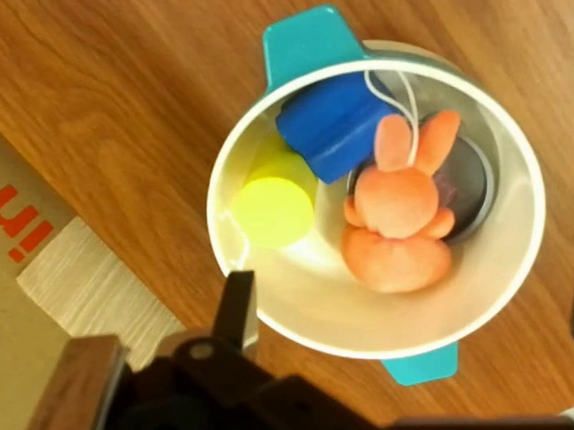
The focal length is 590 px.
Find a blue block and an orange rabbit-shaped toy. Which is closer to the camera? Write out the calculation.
Blue block: at (332, 113), depth ≈ 21.8 cm
Orange rabbit-shaped toy: at (396, 255), depth ≈ 24.8 cm
Depths: 21.8 < 24.8
Closer: blue block
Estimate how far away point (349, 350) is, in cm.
25.1
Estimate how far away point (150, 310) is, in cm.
34.4
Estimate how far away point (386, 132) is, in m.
0.222
